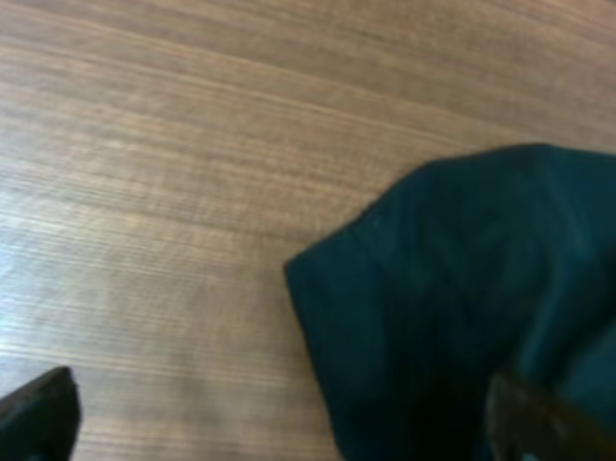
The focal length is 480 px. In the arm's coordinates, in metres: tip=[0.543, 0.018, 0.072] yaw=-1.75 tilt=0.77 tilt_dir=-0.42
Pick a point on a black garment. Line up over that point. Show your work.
Black garment: at (554, 263)
Going straight down, the gripper lands at: (232, 378)
Gap right in the picture: about 0.142 m
Gap up in the picture: about 0.050 m
Picture right, in the arm's axes = (cos(yaw), sin(yaw)) = (cos(-1.75), sin(-1.75)) = (-0.178, -0.984)
Picture up, in the arm's axes = (-sin(yaw), cos(yaw)) = (0.984, -0.178)
Move = gap right * picture right + gap up * picture up = 0.142 * (-0.178, -0.984) + 0.050 * (0.984, -0.178) = (0.024, -0.149) m
Target = tip + move = (0.543, 0.018) + (0.024, -0.149) = (0.567, -0.131) m
Distance to move = sqrt(0.024^2 + (-0.149)^2) = 0.151 m
Lined up to begin with (within 0.02 m)? 0.151 >= 0.02, so no
